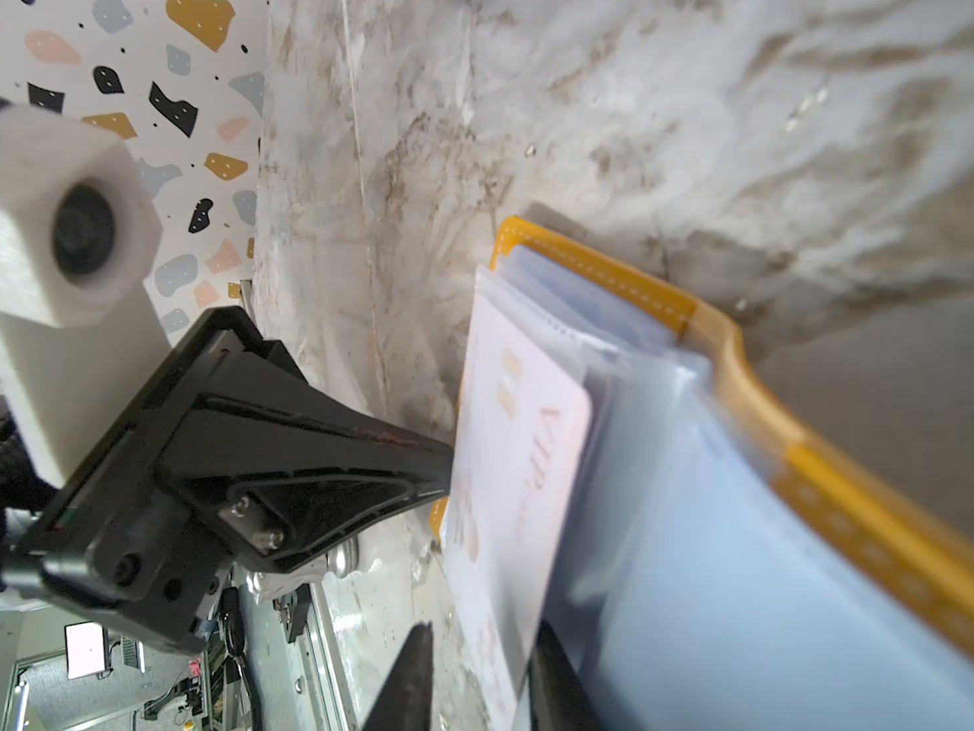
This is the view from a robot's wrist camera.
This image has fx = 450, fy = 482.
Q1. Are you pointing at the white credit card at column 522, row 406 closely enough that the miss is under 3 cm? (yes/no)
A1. No.

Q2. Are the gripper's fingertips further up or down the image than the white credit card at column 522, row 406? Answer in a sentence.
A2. In the image, the gripper's fingertips appear further down.

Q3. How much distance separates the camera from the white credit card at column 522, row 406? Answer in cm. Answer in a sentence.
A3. Measured from the camera, the white credit card at column 522, row 406 is 9.1 cm away.

